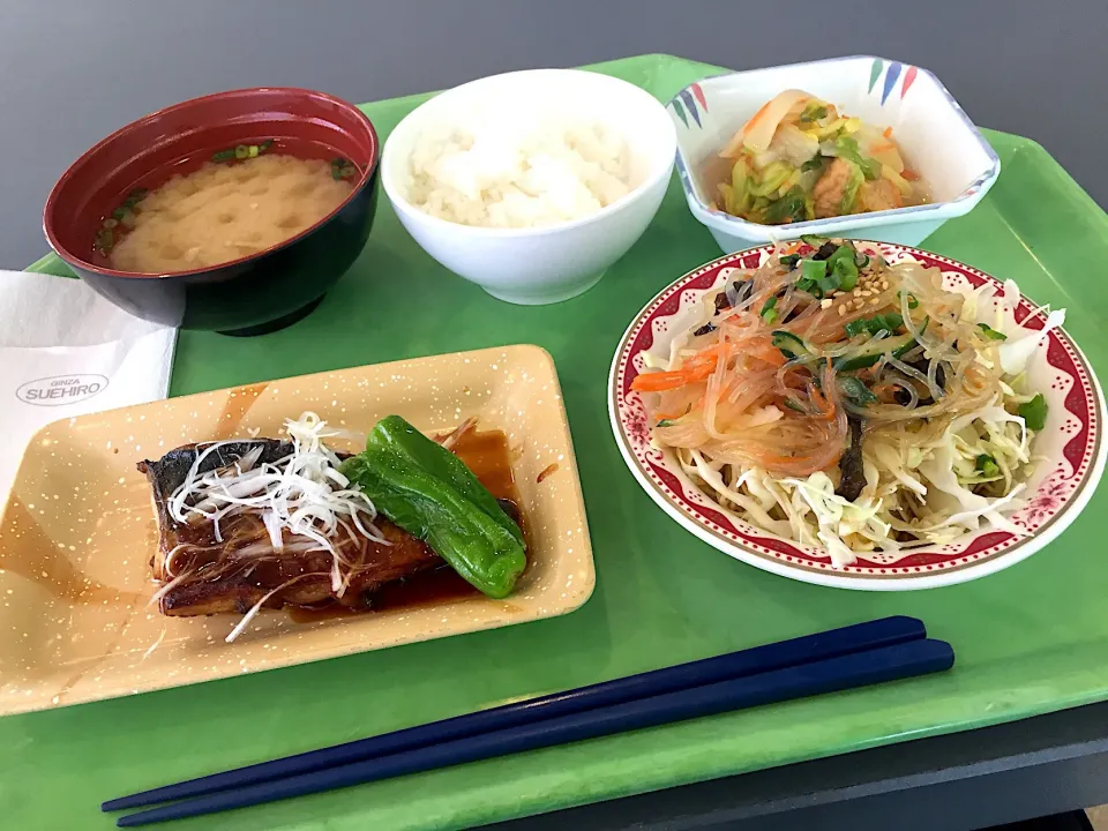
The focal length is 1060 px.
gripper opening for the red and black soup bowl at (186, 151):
11.2 cm
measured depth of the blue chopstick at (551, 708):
26.9 cm
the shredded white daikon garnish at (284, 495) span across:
5.6 cm
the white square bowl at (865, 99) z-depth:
41.3 cm
